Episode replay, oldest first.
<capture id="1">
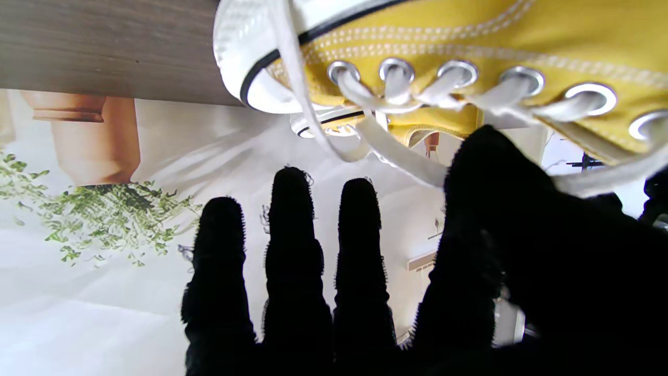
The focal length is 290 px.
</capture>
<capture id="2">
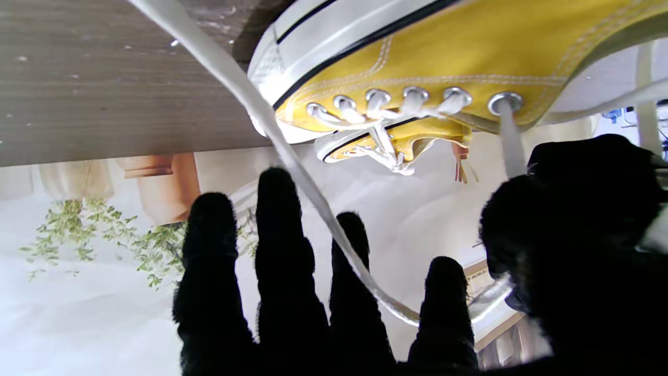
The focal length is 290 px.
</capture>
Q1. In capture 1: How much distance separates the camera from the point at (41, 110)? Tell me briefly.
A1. The depth is 301 mm.

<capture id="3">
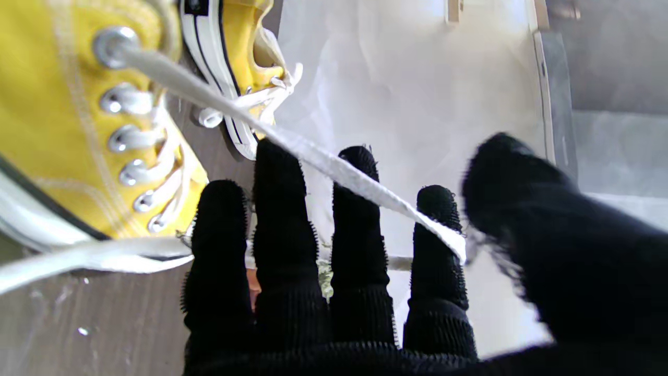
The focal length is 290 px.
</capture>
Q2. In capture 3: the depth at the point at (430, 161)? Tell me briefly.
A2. That's 538 mm.

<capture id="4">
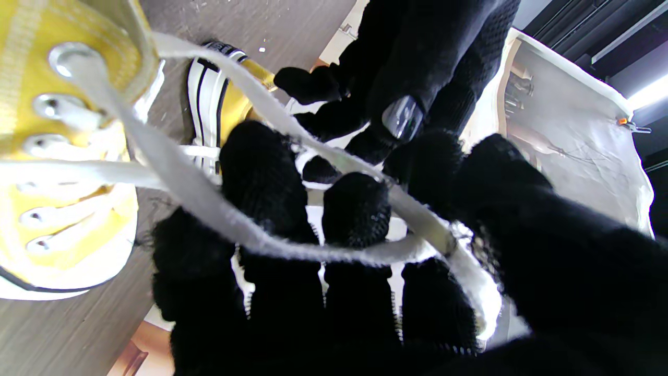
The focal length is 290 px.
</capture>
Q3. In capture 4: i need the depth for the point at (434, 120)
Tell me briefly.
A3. Roughly 147 mm.

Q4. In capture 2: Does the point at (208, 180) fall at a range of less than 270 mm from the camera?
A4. nope

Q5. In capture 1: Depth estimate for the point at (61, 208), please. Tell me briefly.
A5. Depth: 329 mm.

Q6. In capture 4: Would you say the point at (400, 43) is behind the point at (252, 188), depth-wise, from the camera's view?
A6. yep

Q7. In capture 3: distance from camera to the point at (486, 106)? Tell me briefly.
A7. Depth: 549 mm.

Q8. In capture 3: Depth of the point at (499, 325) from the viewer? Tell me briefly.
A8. The depth is 497 mm.

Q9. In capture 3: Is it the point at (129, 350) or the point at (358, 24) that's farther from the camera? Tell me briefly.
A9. Probably the point at (358, 24).

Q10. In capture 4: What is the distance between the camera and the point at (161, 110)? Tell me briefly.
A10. Around 221 mm.

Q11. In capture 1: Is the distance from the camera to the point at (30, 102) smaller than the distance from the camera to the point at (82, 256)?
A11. yep

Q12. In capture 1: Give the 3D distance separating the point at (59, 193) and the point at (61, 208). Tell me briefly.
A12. Approximately 17 mm.

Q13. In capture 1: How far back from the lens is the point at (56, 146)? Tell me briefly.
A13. About 320 mm from the camera.

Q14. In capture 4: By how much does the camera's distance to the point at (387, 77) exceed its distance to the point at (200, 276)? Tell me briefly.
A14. The point at (387, 77) is farther by 31 mm.

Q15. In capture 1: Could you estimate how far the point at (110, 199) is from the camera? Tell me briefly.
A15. I'd estimate 357 mm.

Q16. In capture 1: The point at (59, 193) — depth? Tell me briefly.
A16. Looks like 327 mm.

